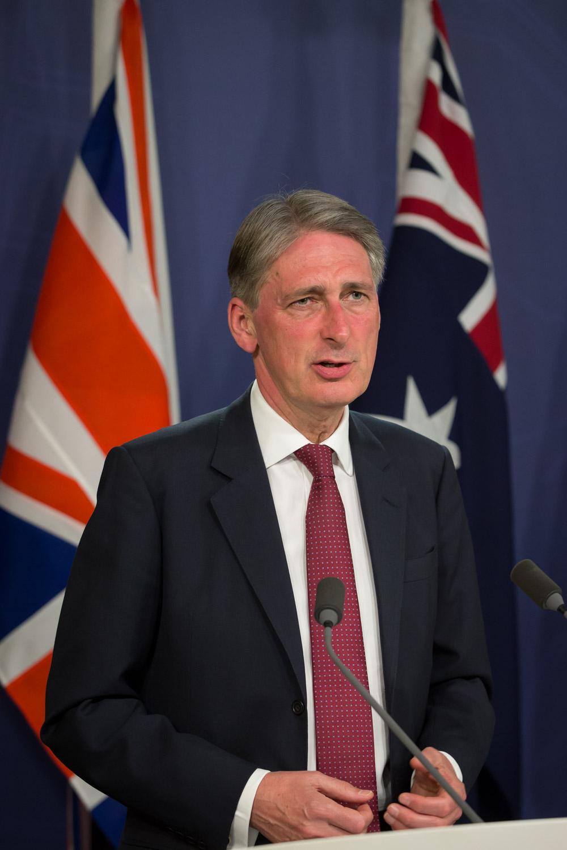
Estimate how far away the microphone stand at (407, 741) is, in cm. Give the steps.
Opposite edges: (324, 635), (472, 823)
Real size ≈ 24.6 cm
Apparent size = √((472 − 324)² + (823 − 635)²) = 239 px
Focal length ≈ 3980 px
Distance = focal length × real size ÷ apparent size = 3980 × 24.6 ÷ 239 = 409.7 cm
